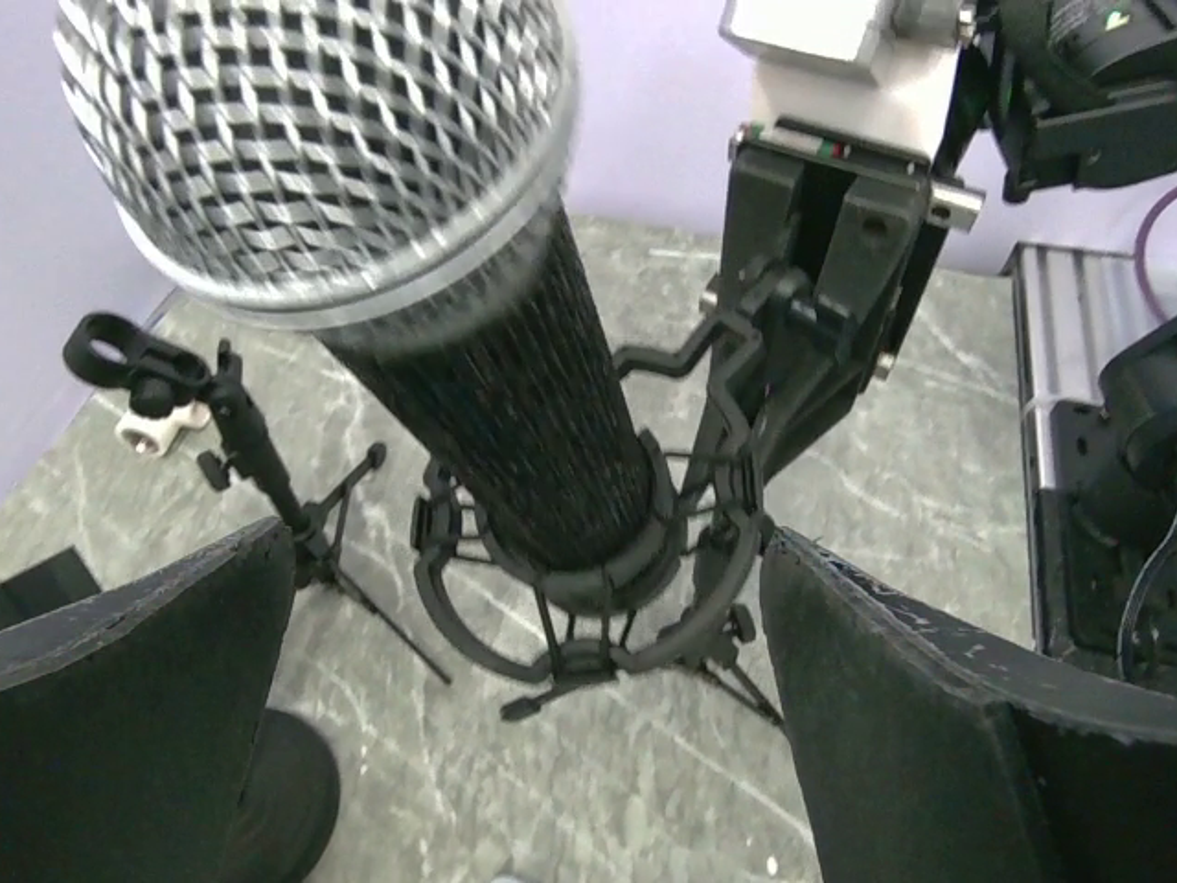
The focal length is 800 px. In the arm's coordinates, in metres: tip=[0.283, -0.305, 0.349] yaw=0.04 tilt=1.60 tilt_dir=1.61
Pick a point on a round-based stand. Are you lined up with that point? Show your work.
Round-based stand: at (287, 814)
Spot straight below the gripper: (526, 539)
Offset right in the picture: about -0.162 m
Offset up in the picture: about 0.042 m (measured in the arm's xy plane; from this camera angle, the point appears below the landing spot)
Picture right, in the arm's axes = (cos(yaw), sin(yaw)) = (cos(0.04), sin(0.04)) = (0.999, 0.040)
Picture up, in the arm's axes = (-sin(yaw), cos(yaw)) = (-0.040, 0.999)
Move = offset right * picture right + offset up * picture up = -0.162 * (0.999, 0.040) + 0.042 * (-0.040, 0.999) = (-0.164, 0.035) m
Target = tip + move = (0.283, -0.305) + (-0.164, 0.035) = (0.119, -0.270) m
Distance to move = sqrt((-0.164)^2 + 0.035^2) = 0.168 m
Lined up (within 0.02 m)? 0.168 >= 0.02, so no
